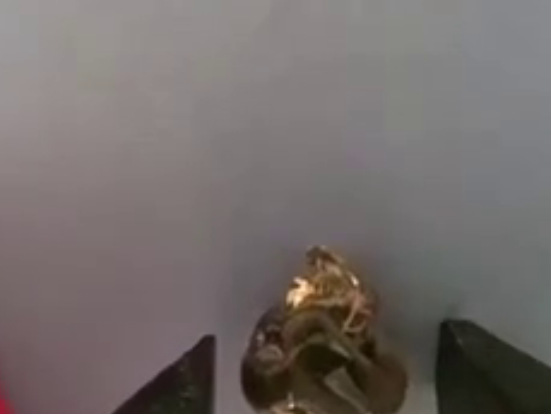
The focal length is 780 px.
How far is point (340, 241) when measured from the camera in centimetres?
10.3

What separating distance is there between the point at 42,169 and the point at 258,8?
3.6 cm

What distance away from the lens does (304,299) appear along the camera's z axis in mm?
103

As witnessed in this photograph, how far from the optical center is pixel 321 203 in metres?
0.10

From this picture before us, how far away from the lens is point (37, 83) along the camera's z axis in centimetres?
10.2

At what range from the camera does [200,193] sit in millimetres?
103

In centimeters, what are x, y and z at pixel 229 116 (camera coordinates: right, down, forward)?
(-0.6, -1.2, 10.1)

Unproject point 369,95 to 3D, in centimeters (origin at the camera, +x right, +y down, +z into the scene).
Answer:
(1.2, -1.4, 9.9)

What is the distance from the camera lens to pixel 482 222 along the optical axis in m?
0.10

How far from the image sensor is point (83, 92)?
10.1 centimetres

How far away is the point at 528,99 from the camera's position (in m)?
0.10

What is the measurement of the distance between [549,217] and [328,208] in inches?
1.10

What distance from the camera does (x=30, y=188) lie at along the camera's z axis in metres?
0.10

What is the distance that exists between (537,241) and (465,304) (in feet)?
0.04

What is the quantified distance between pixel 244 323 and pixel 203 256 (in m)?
0.01

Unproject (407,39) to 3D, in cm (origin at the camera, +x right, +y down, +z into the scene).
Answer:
(1.6, -2.0, 9.7)

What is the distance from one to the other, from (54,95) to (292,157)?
32 millimetres
